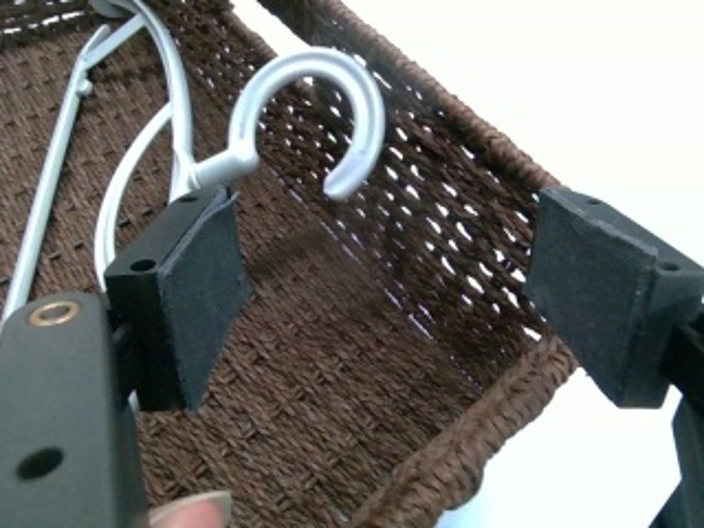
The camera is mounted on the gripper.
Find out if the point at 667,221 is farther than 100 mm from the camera Yes
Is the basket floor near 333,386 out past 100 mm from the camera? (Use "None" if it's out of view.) Yes
